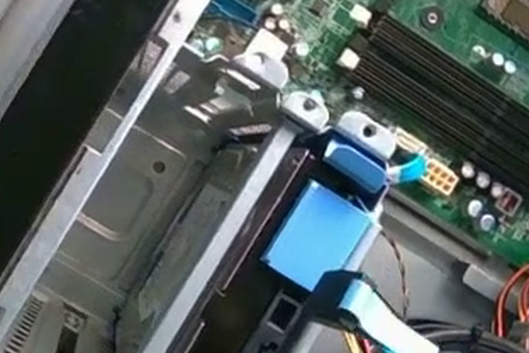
Teleop here, how wide is the blue rail so I can set the jaws? Roughly is fine. Use a full sentence.
Answer: The real width of the blue rail is roughly 22 millimetres.
What depth would a depth sensor at the camera report for the blue rail? Roughly is fine. Use a full sentence.
Answer: The range from the camera to the blue rail is 181 millimetres.
